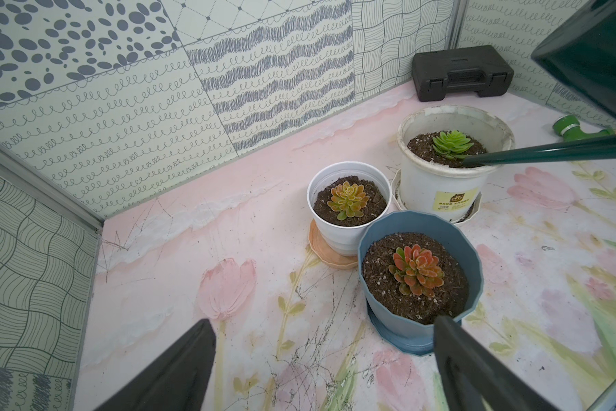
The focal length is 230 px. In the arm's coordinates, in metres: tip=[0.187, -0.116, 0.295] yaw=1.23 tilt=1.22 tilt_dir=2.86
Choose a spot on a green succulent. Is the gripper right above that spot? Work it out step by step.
Green succulent: at (452, 142)
Going straight down, the gripper lands at: (360, 397)
Error right in the image ≈ 0.191 m
Error up in the image ≈ 0.293 m
Image right, in the arm's axes = (cos(yaw), sin(yaw)) = (cos(1.23), sin(1.23)) = (0.334, 0.942)
Image up, in the arm's axes = (-sin(yaw), cos(yaw)) = (-0.942, 0.334)
Move = error right × image right + error up × image up = 0.191 × (0.334, 0.942) + 0.293 × (-0.942, 0.334) = (-0.212, 0.278) m
Target = tip + move = (0.187, -0.116) + (-0.212, 0.278) = (-0.025, 0.162) m
Length of the move = √((-0.212)² + 0.278²) = 0.350 m
Lined up (within 0.02 m)? 0.350 ≥ 0.02, so no
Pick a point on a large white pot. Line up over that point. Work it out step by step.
Large white pot: at (426, 182)
Going straight down, the gripper lands at: (360, 397)
Error right in the image ≈ 0.137 m
Error up in the image ≈ 0.238 m
Image right, in the arm's axes = (cos(yaw), sin(yaw)) = (cos(1.23), sin(1.23)) = (0.334, 0.942)
Image up, in the arm's axes = (-sin(yaw), cos(yaw)) = (-0.942, 0.334)
Move = error right × image right + error up × image up = 0.137 × (0.334, 0.942) + 0.238 × (-0.942, 0.334) = (-0.178, 0.209) m
Target = tip + move = (0.187, -0.116) + (-0.178, 0.209) = (0.009, 0.093) m
Length of the move = √((-0.178)² + 0.209²) = 0.275 m
Lined up before the move (within 0.02 m)? 0.275 ≥ 0.02, so no
